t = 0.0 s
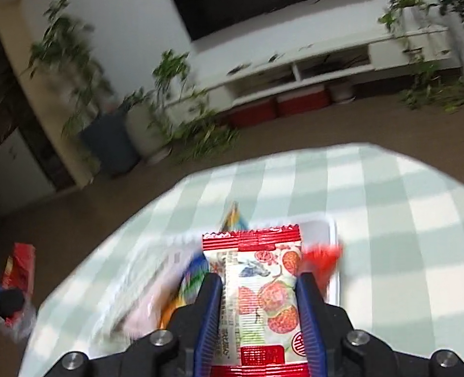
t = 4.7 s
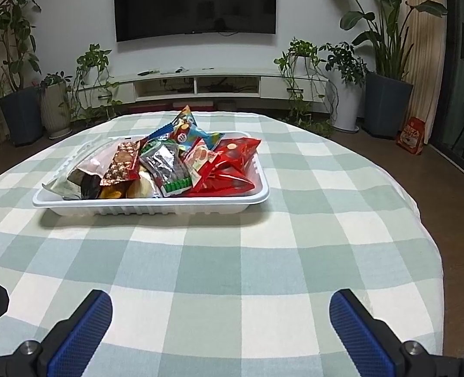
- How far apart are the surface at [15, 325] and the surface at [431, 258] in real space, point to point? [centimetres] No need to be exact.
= 40
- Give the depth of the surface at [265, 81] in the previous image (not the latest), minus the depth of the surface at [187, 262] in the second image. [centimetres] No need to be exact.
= 183
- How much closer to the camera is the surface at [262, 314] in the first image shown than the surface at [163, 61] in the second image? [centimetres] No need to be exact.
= 195
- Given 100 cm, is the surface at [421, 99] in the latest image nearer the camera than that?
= no
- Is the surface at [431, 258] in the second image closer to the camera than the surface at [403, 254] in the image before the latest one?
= yes
